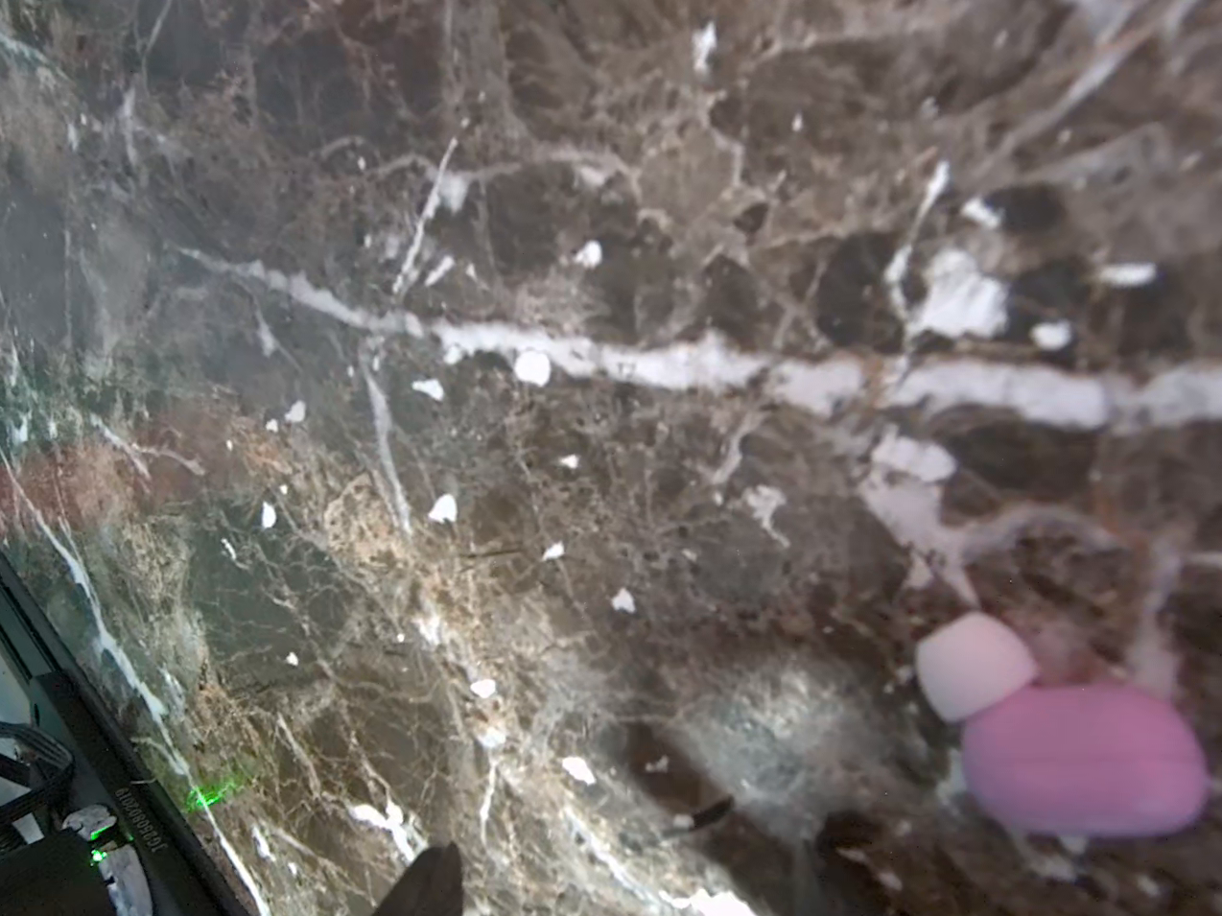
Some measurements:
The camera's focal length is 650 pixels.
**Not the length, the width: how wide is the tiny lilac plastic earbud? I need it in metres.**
0.019m.

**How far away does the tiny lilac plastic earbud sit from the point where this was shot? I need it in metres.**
0.076m.

